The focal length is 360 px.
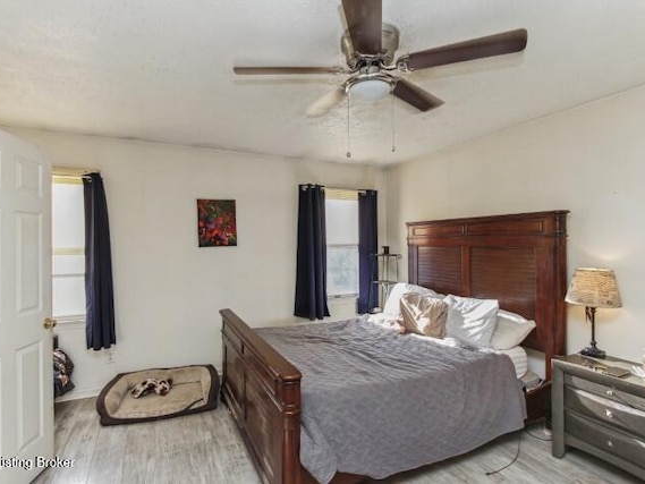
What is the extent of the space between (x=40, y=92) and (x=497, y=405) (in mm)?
3888

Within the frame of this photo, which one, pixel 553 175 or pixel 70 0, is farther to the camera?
pixel 553 175

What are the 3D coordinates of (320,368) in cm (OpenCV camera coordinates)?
(-2, 85, 239)

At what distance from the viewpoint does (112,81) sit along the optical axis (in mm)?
2280

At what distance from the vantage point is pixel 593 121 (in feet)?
9.12

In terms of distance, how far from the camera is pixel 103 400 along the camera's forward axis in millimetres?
2959

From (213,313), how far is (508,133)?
3525mm

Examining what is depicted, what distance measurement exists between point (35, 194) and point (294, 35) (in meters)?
1.92

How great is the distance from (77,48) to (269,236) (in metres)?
2.68

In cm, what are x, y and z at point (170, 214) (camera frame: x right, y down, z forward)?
(-164, -29, 377)

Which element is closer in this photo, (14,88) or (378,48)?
(378,48)

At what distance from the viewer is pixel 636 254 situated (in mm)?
2547

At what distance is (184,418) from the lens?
9.87ft

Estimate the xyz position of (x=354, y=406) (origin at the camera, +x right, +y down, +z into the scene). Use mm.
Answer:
(178, 935, 2028)

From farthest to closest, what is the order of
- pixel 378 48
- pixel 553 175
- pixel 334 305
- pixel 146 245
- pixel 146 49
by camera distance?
pixel 334 305, pixel 146 245, pixel 553 175, pixel 146 49, pixel 378 48

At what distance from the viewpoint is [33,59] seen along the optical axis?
78.8 inches

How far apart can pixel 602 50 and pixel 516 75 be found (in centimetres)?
43

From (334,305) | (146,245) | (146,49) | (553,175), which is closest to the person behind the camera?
(146,49)

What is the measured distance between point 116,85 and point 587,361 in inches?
148

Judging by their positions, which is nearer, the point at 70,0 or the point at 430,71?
the point at 70,0

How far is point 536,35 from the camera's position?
1.90m

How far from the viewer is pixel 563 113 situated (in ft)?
9.69

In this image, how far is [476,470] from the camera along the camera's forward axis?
2372mm
